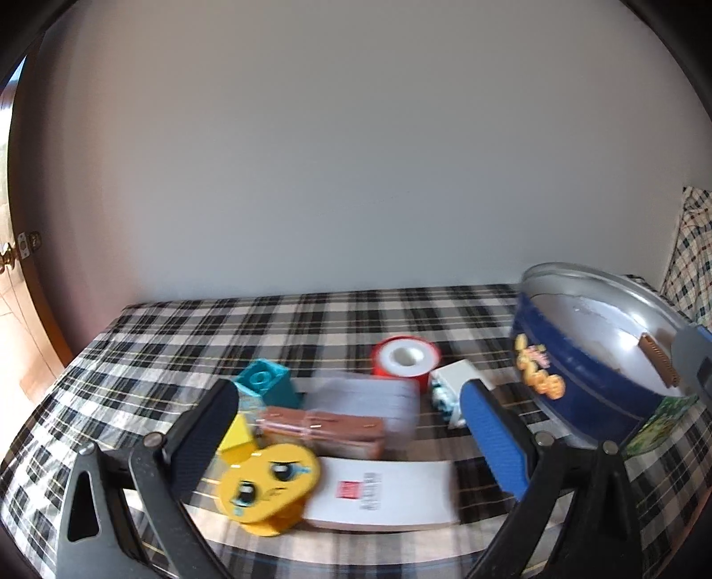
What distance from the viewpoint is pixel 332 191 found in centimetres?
33.4

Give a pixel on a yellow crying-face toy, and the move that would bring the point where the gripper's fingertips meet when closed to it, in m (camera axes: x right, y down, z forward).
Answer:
(269,485), offset (-0.042, 0.063, -0.011)

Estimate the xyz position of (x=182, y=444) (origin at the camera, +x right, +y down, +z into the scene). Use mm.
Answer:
(-49, 41, 62)

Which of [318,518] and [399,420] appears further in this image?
[399,420]

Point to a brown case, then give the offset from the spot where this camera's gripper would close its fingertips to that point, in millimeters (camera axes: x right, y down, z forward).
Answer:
(324, 430), offset (-13, 36, 12)

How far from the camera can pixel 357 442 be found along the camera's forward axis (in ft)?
0.45

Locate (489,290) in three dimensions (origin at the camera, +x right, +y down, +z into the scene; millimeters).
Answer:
(213, -21, 368)

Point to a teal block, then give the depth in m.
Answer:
[264,382], 0.178 m

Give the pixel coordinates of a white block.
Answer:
(452, 387)

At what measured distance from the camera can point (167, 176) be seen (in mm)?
315

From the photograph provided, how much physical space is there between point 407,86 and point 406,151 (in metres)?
0.10

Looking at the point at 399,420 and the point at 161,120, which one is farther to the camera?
the point at 161,120

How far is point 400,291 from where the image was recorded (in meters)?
0.39

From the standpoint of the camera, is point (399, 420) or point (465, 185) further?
point (465, 185)

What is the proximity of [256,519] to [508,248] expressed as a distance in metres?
0.44

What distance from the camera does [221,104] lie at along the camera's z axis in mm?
270

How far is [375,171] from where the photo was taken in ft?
1.05

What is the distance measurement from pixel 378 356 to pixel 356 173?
0.23 m

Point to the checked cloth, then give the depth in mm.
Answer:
(177, 324), 337 mm

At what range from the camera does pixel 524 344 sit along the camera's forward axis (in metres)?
0.21

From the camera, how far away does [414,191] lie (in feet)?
1.09

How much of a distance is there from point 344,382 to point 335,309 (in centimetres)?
15.9

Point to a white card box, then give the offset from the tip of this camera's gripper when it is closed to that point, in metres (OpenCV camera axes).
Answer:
(382, 495), offset (0.019, 0.065, -0.013)
